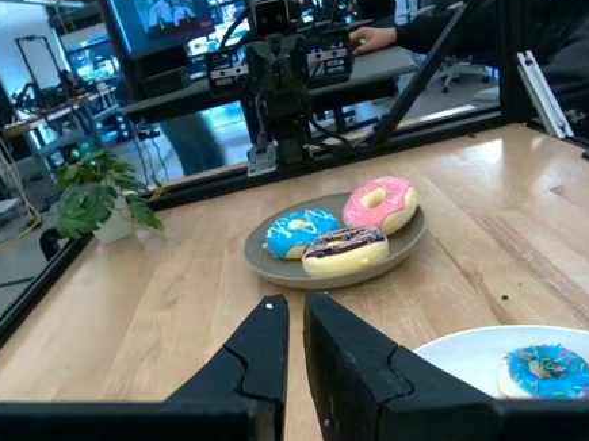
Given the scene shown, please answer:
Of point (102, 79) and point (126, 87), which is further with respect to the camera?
point (102, 79)

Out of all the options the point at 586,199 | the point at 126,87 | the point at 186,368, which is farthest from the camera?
the point at 126,87

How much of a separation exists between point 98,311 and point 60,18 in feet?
15.560

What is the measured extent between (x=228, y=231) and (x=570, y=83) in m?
0.596

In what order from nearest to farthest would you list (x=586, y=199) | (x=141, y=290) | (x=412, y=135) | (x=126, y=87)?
(x=586, y=199) < (x=141, y=290) < (x=412, y=135) < (x=126, y=87)

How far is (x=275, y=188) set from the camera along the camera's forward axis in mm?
724

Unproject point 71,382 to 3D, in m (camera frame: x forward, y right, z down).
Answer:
(0.385, -0.208, 0.151)

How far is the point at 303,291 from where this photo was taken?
1.419 ft

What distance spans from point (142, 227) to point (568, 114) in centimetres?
70.2

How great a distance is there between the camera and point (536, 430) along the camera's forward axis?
0.037 meters

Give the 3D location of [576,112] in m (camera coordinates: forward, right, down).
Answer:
(0.750, 0.448, -0.172)

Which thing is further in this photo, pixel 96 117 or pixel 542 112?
pixel 96 117

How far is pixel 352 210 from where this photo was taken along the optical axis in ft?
1.590

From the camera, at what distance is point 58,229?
2.003 feet

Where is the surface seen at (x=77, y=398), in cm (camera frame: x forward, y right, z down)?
(36.1, -19.0, 15.6)

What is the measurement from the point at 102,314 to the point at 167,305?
0.084 metres

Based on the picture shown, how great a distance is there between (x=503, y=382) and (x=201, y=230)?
45.8cm

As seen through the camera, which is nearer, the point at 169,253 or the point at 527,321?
the point at 527,321

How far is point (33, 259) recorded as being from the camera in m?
2.973

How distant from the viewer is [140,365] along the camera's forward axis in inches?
15.11

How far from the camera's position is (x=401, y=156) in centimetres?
72.5

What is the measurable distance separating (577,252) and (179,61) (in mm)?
1184

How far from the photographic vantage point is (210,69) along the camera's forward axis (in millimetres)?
564
